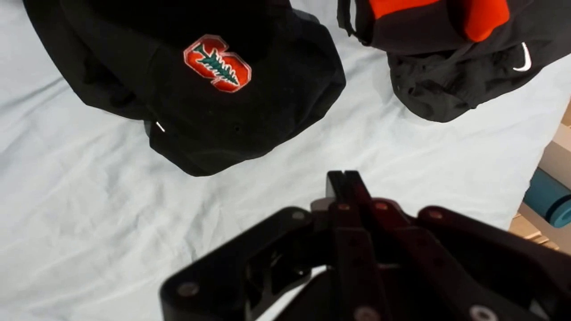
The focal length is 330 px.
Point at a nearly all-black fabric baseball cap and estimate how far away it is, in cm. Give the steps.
Position in the image: (221, 69)
Edges: (72, 87), (343, 87)
Span in the image = 343 − 72 = 271 px
True span ≈ 23.4 cm
Distance from the camera = focal length × true span ÷ span in the image = 330 × 23.4 ÷ 271 = 28.5 cm
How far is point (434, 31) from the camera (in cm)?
32.9
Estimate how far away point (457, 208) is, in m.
0.677
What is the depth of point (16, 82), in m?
0.285
